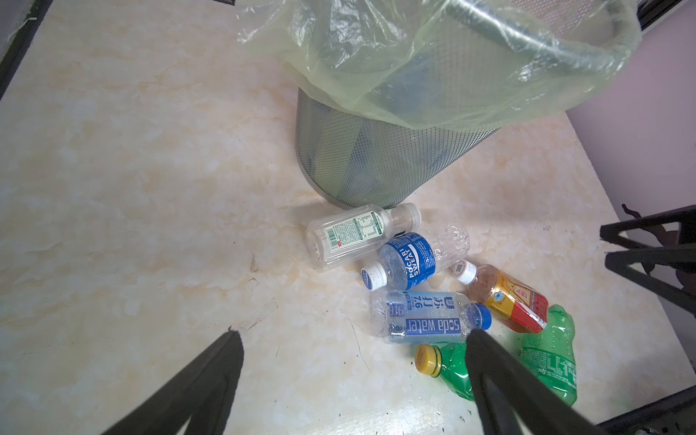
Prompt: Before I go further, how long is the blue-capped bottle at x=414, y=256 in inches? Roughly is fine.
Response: Approximately 6 inches

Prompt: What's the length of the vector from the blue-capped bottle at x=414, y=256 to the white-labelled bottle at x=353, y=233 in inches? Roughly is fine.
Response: Approximately 3 inches

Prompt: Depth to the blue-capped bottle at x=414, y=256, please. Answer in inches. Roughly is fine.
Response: Approximately 12 inches

